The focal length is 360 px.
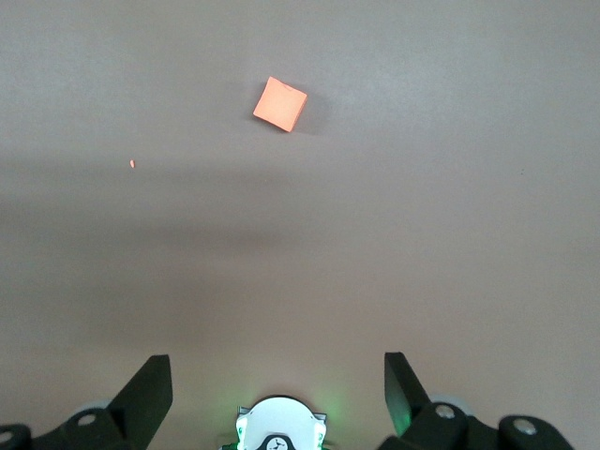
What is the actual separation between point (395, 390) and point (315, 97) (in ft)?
1.730

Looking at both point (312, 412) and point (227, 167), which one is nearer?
point (227, 167)

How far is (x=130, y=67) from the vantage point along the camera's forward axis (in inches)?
22.96

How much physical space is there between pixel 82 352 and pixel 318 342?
0.487 meters

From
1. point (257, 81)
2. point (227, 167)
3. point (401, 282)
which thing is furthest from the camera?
point (401, 282)

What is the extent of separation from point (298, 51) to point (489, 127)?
1.089 feet

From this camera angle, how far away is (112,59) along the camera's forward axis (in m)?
0.581

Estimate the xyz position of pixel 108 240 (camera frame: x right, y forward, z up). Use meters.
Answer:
(-0.360, 0.670, -0.026)

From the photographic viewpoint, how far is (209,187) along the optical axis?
634 millimetres

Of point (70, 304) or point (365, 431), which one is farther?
point (365, 431)

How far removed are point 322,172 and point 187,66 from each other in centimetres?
27.7

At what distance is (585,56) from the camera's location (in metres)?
0.553

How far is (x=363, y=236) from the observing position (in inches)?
25.53

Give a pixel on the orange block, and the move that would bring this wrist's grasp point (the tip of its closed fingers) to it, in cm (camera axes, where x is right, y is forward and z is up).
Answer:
[280, 105], offset (-2.2, 38.0, 24.1)

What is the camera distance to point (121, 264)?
683 mm

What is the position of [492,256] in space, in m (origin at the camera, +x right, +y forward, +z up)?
(0.342, 0.649, -0.054)

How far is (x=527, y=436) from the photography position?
0.299ft

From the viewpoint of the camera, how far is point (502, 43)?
0.552m
